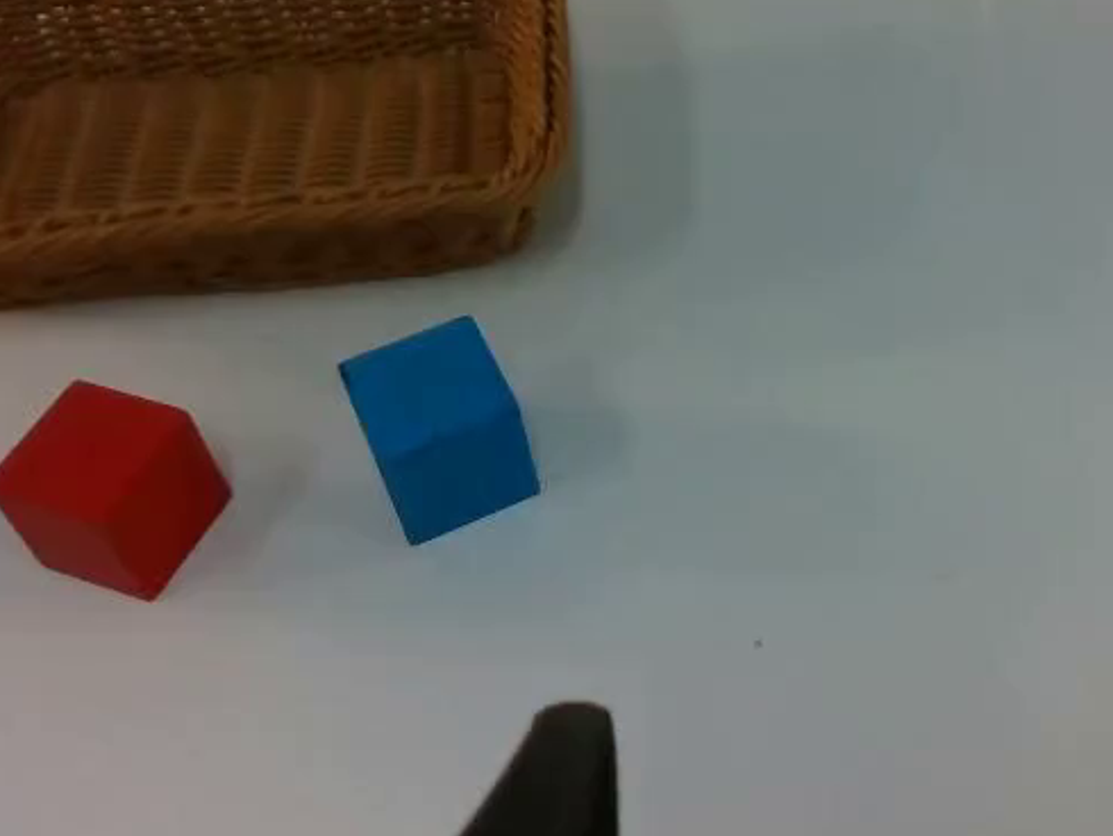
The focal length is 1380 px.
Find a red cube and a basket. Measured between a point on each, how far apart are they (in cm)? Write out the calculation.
Red cube: at (110, 489), depth ≈ 44.8 cm
Basket: at (257, 101), depth ≈ 63.7 cm
Difference in the image plane ≈ 16.9 cm
Depth difference = 63.7 - 44.8 = 18.9 cm
Total distance = sqrt(difference in the image plane^2 + depth difference^2) = sqrt(16.9^2 + 18.9^2) = 25.4 cm
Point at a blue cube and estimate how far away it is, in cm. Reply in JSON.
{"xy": [439, 425], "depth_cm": 45.6}
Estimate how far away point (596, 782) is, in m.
0.099
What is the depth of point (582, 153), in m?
0.616
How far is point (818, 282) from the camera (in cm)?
55.3
